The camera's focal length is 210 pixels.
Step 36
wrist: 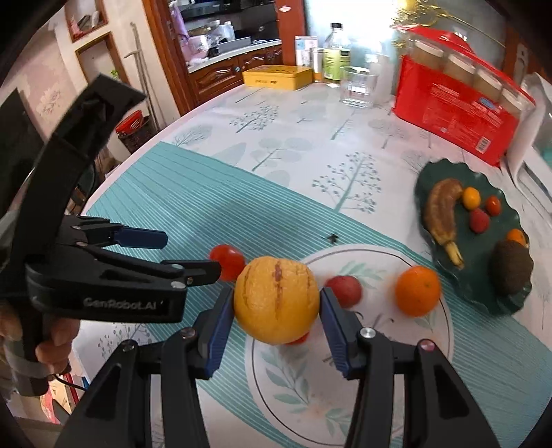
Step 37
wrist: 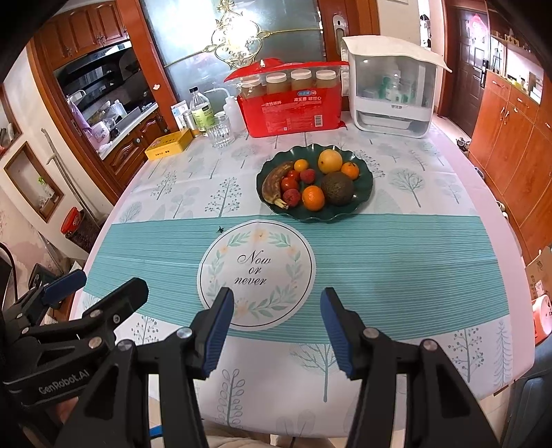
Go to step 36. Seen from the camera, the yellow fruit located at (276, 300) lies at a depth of 4 inches.
